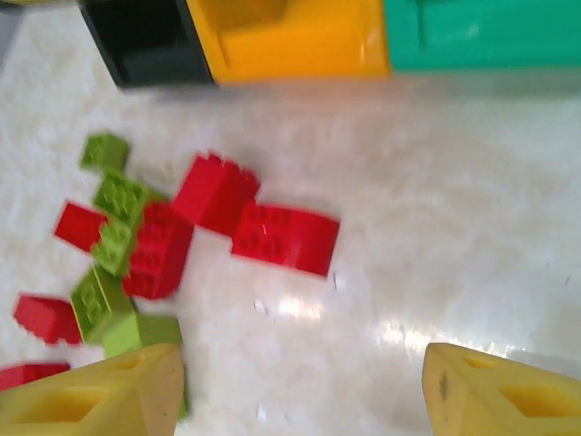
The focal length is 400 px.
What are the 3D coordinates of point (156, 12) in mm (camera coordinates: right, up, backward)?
(-112, 172, -332)

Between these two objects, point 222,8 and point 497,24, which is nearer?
point 497,24

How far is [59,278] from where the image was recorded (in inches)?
13.83

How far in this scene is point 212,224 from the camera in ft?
0.75

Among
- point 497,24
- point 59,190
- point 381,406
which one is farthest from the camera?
point 59,190

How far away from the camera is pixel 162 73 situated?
11.28 inches

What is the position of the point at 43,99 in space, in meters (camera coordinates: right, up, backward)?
(-0.308, 0.148, -0.498)

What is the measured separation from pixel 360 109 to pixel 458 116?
0.179 feet

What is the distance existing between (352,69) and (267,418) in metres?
0.18

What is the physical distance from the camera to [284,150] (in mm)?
246

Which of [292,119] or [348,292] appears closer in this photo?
[348,292]

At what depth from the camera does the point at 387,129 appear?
0.21 meters

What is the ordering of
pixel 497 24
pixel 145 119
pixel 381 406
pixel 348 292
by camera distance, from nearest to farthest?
1. pixel 497 24
2. pixel 381 406
3. pixel 348 292
4. pixel 145 119

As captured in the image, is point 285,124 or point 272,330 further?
point 285,124

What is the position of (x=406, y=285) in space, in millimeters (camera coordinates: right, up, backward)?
(53, -31, -180)

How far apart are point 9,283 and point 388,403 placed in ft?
1.30

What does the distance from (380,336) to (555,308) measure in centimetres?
7.1

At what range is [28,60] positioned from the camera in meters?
0.58

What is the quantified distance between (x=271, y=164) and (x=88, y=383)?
0.19 m

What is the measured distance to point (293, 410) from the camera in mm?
194

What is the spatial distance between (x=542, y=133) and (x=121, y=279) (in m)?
0.27

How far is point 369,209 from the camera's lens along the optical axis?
20.2 cm

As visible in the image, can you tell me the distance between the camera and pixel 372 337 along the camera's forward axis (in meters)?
0.18
